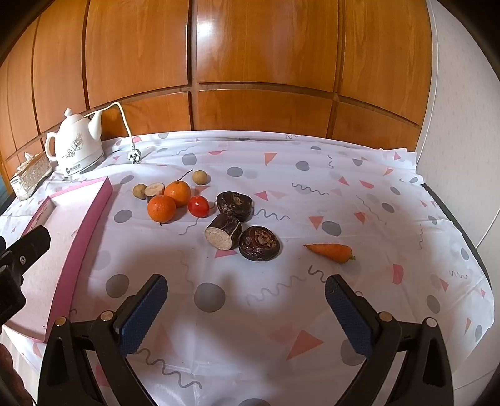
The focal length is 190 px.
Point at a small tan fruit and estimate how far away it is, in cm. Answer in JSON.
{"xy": [137, 190], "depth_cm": 26.9}
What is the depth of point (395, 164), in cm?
42.3
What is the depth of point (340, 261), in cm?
19.9
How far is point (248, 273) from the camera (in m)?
0.19
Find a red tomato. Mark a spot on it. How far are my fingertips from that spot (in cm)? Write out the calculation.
Where the fingertips would meet: pixel (246, 270), depth ≈ 12.9 cm
Red tomato: pixel (198, 206), depth ≈ 24.7 cm
Forward = object depth - fingertip depth = 24.7 - 12.9 = 11.8 cm
Right of the fingertips ≈ -6.2 cm
Down from the fingertips ≈ -5.1 cm
Distance = sqrt(forward^2 + right^2 + down^2) = sqrt(11.8^2 + (-6.2)^2 + (-5.1)^2) = 14.3 cm
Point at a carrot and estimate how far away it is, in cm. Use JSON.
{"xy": [339, 253], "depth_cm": 19.9}
